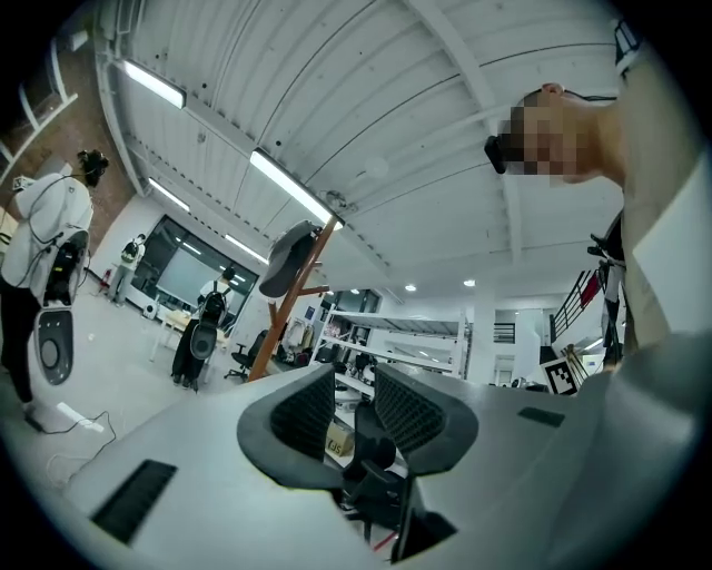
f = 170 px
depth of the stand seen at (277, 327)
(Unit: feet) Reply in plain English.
The stand seen at (277, 327) appears at a camera distance of 1.4 feet.

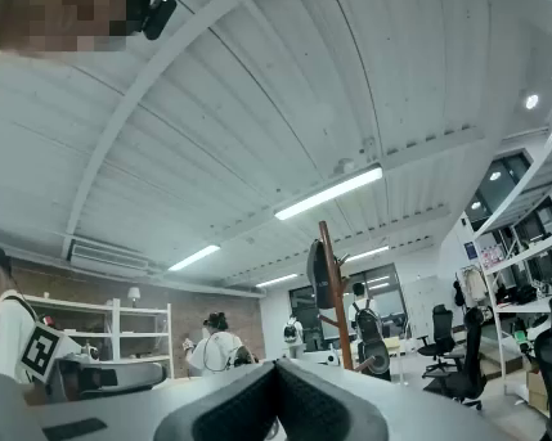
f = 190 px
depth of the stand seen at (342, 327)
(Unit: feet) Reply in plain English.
The stand seen at (342, 327) appears at a camera distance of 1.9 feet.

